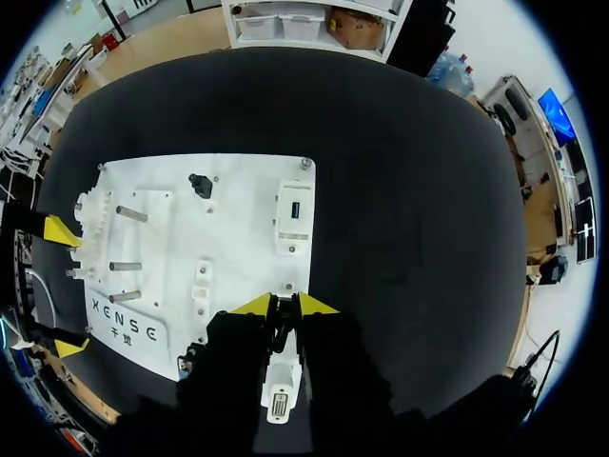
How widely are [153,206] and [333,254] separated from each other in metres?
0.18

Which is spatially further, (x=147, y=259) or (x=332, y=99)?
(x=332, y=99)

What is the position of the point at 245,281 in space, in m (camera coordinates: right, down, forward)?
(-0.041, 0.050, 0.164)

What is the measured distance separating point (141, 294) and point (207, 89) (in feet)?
0.86

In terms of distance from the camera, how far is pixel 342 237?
178mm

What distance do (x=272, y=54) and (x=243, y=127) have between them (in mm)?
156

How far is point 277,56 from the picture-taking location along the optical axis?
0.738 ft

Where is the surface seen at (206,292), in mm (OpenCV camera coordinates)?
(-78, 62, 161)

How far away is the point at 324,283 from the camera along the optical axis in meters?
0.17

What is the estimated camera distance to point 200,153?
190 mm

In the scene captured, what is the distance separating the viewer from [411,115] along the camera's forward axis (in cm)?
20.8

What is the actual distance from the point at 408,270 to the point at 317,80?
25.2cm

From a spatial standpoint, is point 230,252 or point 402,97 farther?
point 402,97

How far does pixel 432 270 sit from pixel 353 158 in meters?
0.15

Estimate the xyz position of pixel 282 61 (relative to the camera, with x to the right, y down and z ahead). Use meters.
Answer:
(-0.017, -0.234, 0.222)

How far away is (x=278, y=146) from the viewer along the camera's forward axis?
0.635 feet

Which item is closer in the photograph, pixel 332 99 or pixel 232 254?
pixel 232 254

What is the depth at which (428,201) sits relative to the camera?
18.6 centimetres

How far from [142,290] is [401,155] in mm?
315

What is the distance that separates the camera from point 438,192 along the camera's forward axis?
0.618 ft

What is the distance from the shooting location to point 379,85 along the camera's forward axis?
0.711ft
